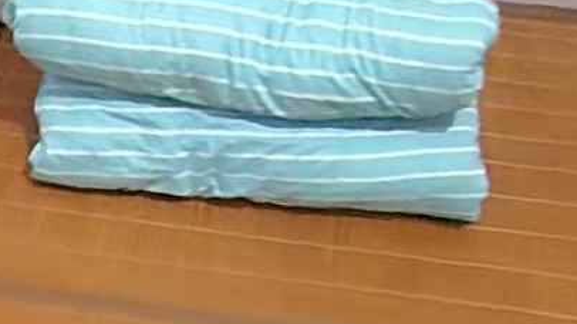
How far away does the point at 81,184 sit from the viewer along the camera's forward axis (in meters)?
1.16

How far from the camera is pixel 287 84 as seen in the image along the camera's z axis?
1073mm

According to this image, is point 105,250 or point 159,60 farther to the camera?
point 105,250

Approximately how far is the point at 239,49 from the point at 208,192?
0.23m

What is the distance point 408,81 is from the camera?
1054 millimetres

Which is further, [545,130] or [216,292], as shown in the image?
[545,130]

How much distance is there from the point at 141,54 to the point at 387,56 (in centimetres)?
31.0

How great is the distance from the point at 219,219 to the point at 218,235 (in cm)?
2.7

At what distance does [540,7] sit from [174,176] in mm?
803

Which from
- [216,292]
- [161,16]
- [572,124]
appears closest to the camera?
[161,16]

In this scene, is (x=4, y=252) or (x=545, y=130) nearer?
(x=4, y=252)

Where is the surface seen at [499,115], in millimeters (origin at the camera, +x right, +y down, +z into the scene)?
(359, -80, 1452)

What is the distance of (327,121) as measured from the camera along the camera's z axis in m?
1.10

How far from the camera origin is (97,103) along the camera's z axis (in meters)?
1.12

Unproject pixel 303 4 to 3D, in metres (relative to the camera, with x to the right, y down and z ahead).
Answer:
(0.019, -0.203, 1.066)

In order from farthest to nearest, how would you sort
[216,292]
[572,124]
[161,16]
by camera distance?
[572,124], [216,292], [161,16]

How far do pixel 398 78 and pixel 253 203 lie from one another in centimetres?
30.3

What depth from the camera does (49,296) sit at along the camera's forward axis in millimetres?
1096

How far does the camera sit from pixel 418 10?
1063mm

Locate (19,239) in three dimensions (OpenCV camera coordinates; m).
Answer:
(-0.379, 0.110, 1.135)

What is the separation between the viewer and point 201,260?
1150mm

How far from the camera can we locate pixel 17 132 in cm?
125.1

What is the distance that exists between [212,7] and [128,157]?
0.24 meters
